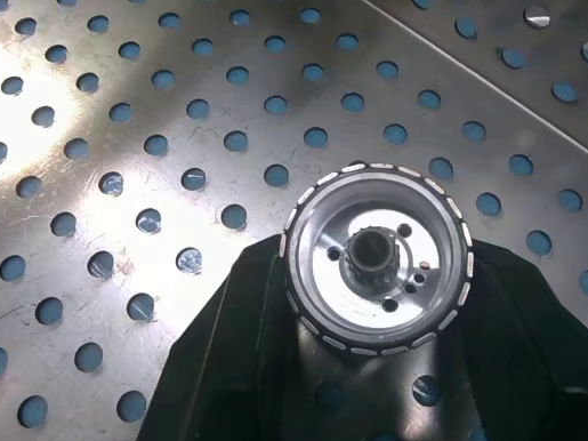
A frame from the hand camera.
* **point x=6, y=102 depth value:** 13.0 centimeters
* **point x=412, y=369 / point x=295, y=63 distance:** 8.8 centimeters
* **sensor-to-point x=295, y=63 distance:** 12.9 centimeters
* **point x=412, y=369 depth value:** 9.6 centimeters
